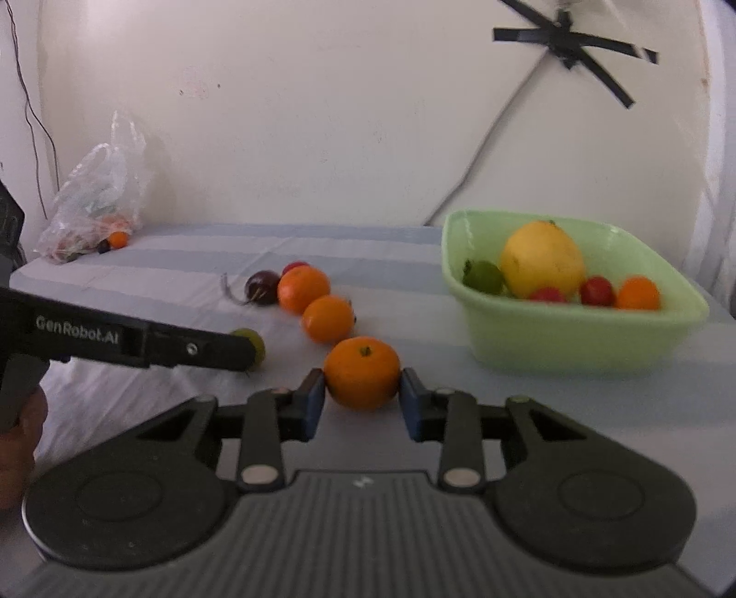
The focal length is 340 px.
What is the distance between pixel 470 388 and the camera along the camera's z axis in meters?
0.17

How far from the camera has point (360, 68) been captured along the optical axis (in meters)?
0.35

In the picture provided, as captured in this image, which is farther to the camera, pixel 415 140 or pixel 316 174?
pixel 316 174

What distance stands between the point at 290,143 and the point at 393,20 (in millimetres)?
215

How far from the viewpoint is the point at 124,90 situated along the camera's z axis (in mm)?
423

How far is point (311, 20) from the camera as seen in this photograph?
32.9 centimetres

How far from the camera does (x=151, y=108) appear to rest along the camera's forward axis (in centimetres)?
43.5

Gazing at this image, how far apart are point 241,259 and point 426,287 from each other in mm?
202

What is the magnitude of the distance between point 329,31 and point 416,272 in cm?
32.1

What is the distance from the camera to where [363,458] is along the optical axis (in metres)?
0.14

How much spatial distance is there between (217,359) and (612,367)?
0.22 meters

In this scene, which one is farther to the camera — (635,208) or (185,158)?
(185,158)

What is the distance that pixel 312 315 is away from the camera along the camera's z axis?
0.21 m

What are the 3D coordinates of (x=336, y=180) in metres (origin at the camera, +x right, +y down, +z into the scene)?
(-0.032, -0.152, 0.439)

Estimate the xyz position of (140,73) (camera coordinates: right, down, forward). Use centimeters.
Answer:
(-37.8, -37.8, 40.3)

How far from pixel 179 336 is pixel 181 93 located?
0.46 meters

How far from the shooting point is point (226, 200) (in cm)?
49.4

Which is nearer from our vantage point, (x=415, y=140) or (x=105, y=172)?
(x=415, y=140)

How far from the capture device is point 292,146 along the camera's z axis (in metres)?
0.43

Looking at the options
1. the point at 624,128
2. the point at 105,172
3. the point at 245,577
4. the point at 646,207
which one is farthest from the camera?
the point at 105,172

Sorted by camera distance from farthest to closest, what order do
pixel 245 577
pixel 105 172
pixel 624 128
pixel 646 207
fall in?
pixel 105 172
pixel 646 207
pixel 624 128
pixel 245 577

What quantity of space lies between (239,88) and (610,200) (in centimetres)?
52.4

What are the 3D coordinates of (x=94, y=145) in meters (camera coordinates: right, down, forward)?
(-0.549, -0.306, 0.495)
